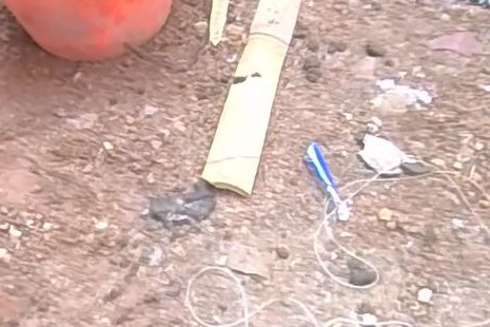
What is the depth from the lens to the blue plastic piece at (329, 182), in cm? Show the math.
Edges: (308, 145), (347, 219)
Real size parallel to the image plane ≈ 7.0 cm
Size in the image = √((347 - 308)² + (219 - 145)²) = 84 px
Focal length ≈ 610 px
Depth = focal length × real size / size in the image = 610 × 7.0 / 84 = 50.8 cm
